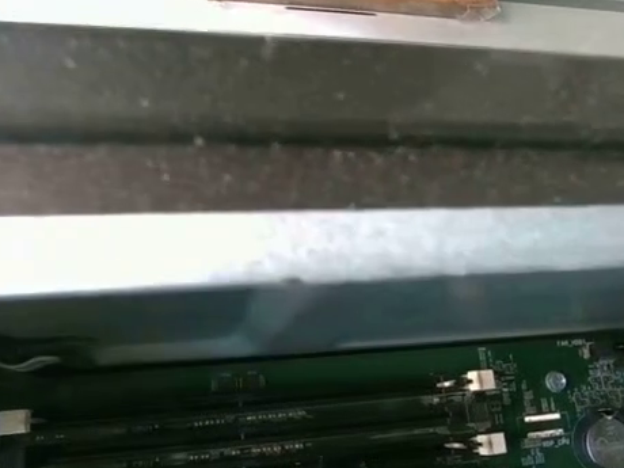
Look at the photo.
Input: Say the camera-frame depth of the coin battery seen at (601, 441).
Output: About 188 millimeters.
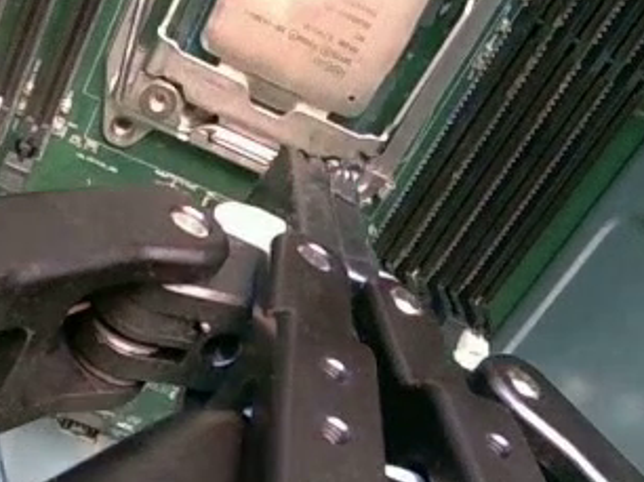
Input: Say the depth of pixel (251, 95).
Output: About 194 millimeters.
